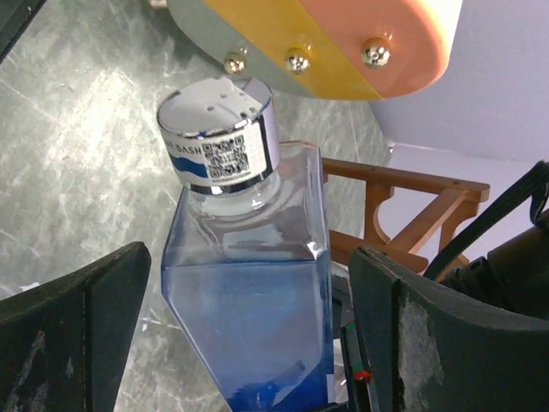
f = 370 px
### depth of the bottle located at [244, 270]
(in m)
roughly 0.114 m

